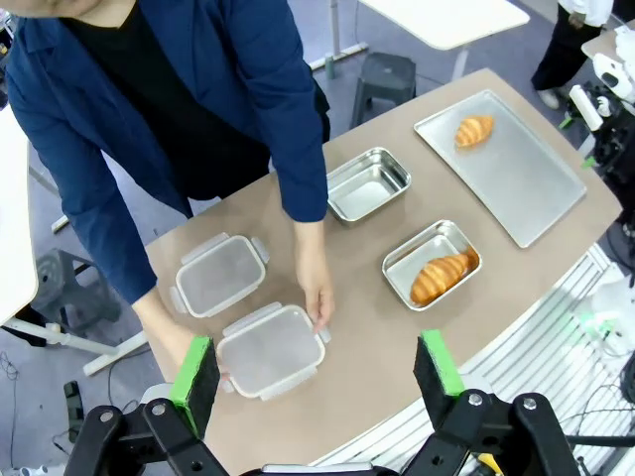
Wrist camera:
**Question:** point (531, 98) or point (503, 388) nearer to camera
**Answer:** Point (503, 388).

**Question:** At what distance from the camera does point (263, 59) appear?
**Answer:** 47.5 cm.

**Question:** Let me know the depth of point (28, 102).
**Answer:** 36.2 cm.

